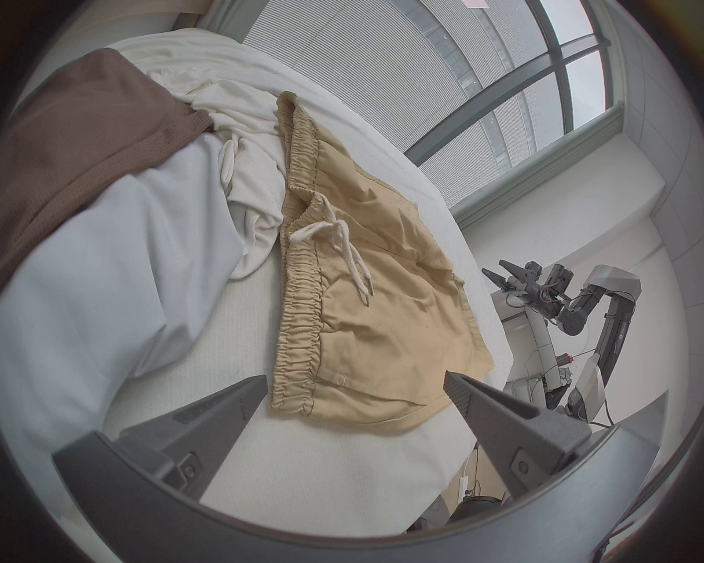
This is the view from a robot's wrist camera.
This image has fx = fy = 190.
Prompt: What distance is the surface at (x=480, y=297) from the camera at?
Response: roughly 69.7 centimetres

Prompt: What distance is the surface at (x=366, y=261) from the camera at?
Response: roughly 24.8 centimetres

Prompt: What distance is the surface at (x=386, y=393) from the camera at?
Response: roughly 15.5 centimetres

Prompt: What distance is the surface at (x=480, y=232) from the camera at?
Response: roughly 174.8 centimetres

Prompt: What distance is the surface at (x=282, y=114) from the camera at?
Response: roughly 15.9 centimetres

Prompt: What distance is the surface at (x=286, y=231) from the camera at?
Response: roughly 15.8 centimetres

